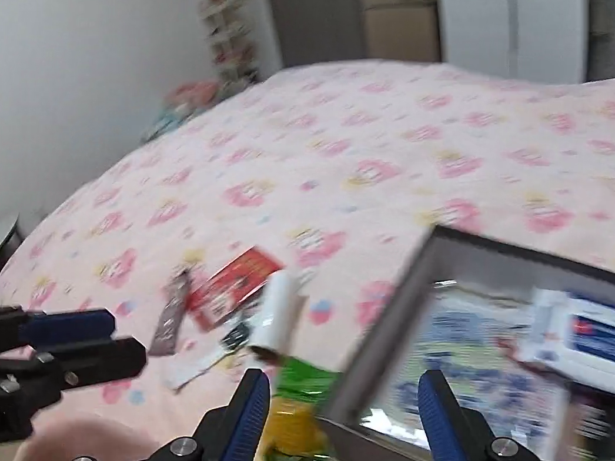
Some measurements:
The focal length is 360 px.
At a constant speed, which of the white wipes packet at <600, 340> or the brown bar would the camera reach sooner if heading straight for it?
the white wipes packet
Which way would a fan aimed from the white wipes packet at <600, 340> at the blue-and-white printed pack push the air, right or left as seen by the camera?
left
Suppose someone rolled the red packet at <235, 286> directly at the blue-and-white printed pack. Would it head toward the right or left of the photo?
right
If the white roll is handed over to where the brown bar sits, which way does it travel in the image, left or right?
left
If I poke the brown bar on its right side, will it slide toward the centre of the photo?
no
If the white roll were in the middle of the frame, which direction, right or left, would the camera turn to put the white wipes packet at <600, 340> there instead?
right
